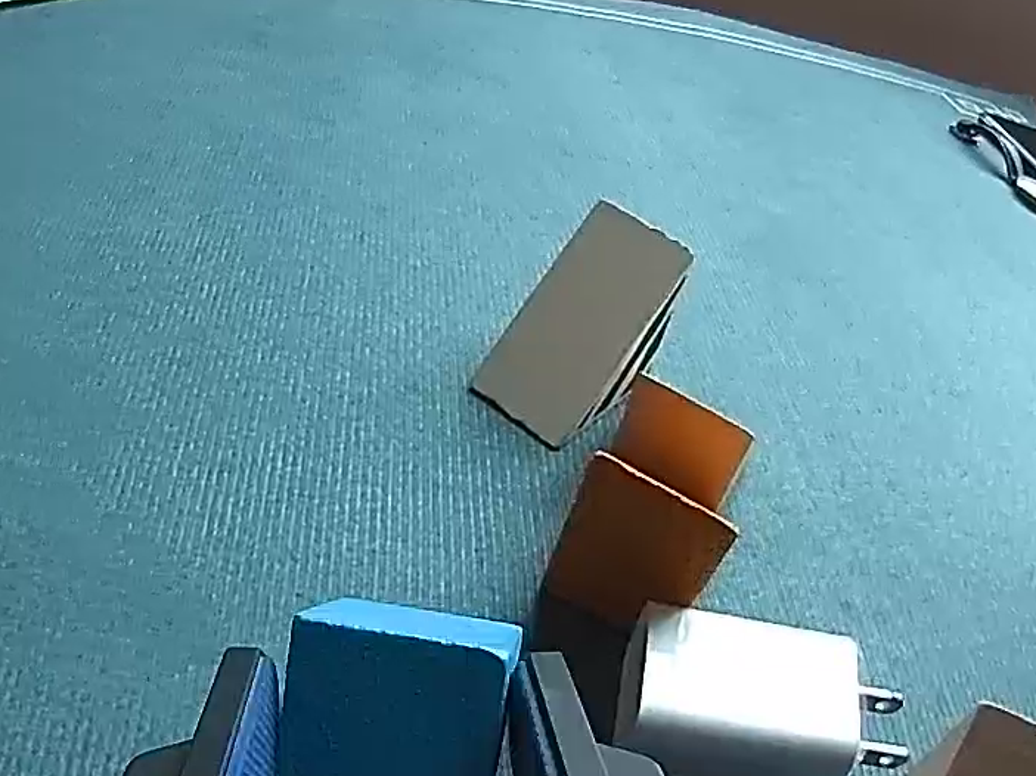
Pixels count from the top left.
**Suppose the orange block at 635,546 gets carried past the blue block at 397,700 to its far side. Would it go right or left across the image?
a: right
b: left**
b

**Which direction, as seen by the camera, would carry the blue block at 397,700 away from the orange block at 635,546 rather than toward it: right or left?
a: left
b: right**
a

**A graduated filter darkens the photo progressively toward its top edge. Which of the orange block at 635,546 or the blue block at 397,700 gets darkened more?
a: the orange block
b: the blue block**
a

